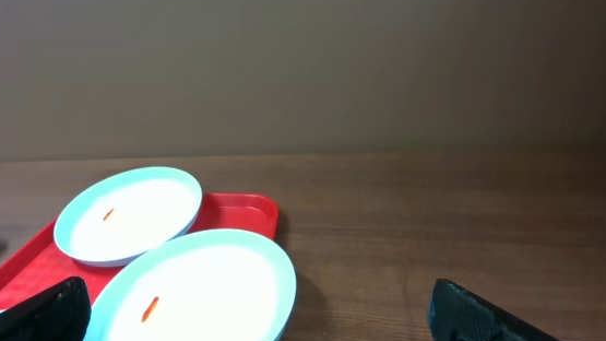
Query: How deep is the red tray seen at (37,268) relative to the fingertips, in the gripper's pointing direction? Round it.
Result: 24 centimetres
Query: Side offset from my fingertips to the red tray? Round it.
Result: left 26 centimetres
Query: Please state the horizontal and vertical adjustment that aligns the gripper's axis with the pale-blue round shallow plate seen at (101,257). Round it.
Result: left 18 centimetres / down 19 centimetres
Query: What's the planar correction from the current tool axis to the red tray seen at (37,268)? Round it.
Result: left 26 centimetres / down 20 centimetres
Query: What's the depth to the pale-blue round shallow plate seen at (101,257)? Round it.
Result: 40 centimetres
